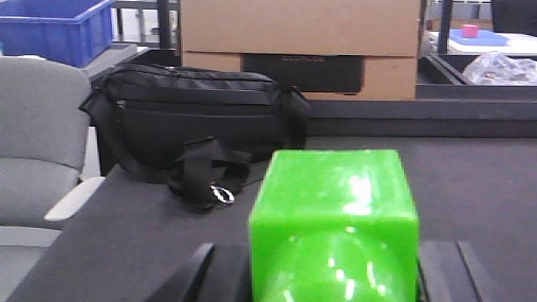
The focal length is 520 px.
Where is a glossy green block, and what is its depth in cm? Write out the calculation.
Pixel: (334, 220)
Edges: (251, 277), (415, 278)
Apparent size = √((415 - 251)² + (278 - 277)²) = 164 px
True size ≈ 2.8 cm
Distance = focal length · true size / apparent size = 520 · 2.8 / 164 = 8.9 cm
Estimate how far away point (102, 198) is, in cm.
76.5
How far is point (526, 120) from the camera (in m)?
1.028
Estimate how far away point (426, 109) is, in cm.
100.8
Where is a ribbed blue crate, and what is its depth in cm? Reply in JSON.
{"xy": [67, 30], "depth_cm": 145.4}
